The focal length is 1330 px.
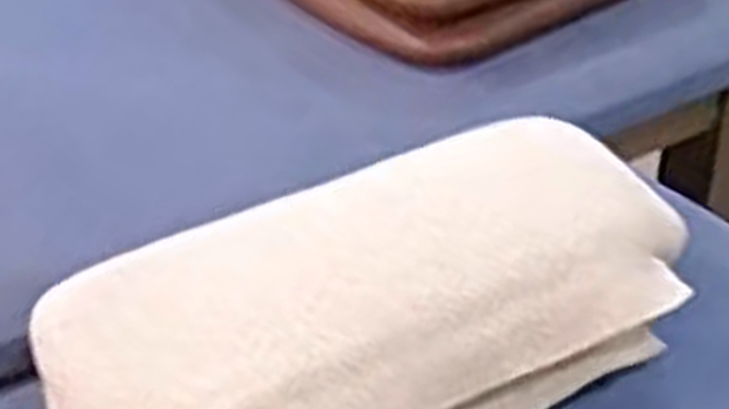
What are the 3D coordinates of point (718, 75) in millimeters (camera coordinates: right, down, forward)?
(356, -130, 1319)

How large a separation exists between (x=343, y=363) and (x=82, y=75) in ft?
2.02

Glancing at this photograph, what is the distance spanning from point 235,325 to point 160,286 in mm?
65

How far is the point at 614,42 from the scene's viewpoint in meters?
1.31

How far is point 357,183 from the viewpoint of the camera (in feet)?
3.25

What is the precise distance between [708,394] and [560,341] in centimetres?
12.9

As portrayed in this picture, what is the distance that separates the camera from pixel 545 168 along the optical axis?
0.96 meters

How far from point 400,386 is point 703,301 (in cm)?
27.9

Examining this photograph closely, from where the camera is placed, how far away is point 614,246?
3.036ft

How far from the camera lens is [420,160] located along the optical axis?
3.313 ft

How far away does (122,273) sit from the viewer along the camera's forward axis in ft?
3.00

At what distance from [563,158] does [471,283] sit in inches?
5.40

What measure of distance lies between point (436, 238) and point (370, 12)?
416 millimetres

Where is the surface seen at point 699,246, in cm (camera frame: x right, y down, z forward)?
(26.3, 3.3, 103.1)

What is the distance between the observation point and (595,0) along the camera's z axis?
1.32 metres

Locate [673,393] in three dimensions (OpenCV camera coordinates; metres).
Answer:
(0.220, 0.135, 0.941)

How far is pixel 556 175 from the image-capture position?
960 mm

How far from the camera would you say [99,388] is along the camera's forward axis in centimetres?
83.9
